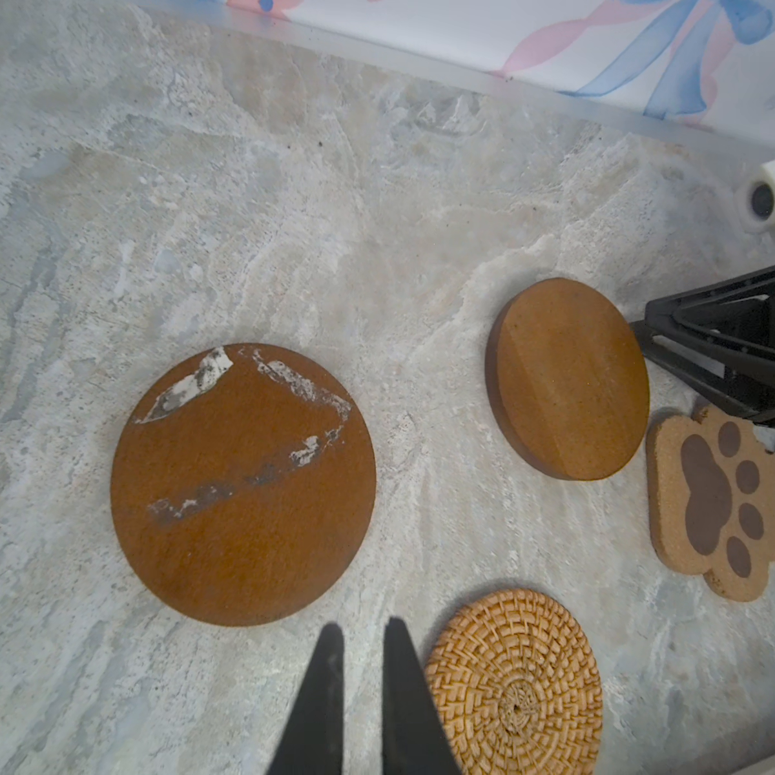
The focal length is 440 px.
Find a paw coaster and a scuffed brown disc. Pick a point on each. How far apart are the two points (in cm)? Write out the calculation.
Paw coaster: pixel (721, 528), depth: about 27.2 cm
Scuffed brown disc: pixel (243, 466), depth: about 18.5 cm
Offset in the image plane: about 28.1 cm
Depth offset = 27.2 - 18.5 = 8.7 cm
Straight-line distance = sqrt(offset in the image plane^2 + depth offset^2) = sqrt(28.1^2 + 8.7^2) = 29.4 cm
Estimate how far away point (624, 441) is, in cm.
25.2
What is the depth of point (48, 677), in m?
0.161
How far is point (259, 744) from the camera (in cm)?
18.0
